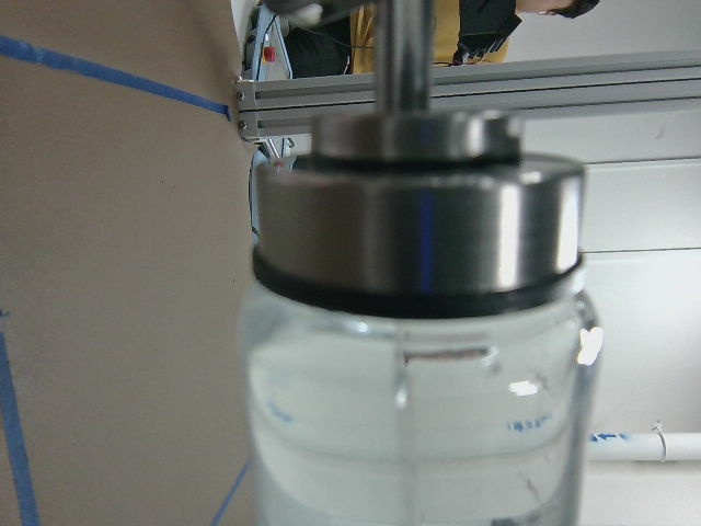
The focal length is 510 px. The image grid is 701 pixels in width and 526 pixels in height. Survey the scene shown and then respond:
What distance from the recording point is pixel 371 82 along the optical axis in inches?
21.90

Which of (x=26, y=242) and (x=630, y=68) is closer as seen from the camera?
(x=26, y=242)

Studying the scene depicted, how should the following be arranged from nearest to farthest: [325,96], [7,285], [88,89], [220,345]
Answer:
[7,285] < [88,89] < [220,345] < [325,96]

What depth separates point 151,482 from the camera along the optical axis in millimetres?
378

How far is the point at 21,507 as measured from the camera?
253 mm

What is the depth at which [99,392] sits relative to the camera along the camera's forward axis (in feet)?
1.051

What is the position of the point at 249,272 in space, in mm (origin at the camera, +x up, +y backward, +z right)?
(-13, -623, -126)

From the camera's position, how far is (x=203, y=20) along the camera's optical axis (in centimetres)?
50.8

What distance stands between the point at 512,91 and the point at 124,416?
48.4 centimetres

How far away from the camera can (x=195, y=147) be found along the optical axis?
477 millimetres

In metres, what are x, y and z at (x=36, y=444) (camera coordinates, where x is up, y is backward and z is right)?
(-0.096, -0.265, -0.166)

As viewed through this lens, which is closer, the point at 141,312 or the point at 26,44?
the point at 26,44

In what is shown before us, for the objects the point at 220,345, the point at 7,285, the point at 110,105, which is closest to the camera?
the point at 7,285

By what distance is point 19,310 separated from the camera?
25.7 cm

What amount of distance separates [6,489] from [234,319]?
1.085 ft

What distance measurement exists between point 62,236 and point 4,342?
0.071m

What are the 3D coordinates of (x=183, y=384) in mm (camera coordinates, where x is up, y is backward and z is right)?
(-106, -437, -145)

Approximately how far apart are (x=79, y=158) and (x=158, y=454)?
228 millimetres

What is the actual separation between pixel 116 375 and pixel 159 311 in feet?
0.233

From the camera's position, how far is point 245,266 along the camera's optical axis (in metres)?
0.611

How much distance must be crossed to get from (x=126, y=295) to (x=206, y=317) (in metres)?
0.139

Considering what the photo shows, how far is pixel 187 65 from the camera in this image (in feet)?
1.535

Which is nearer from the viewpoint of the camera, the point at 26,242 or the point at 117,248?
the point at 26,242
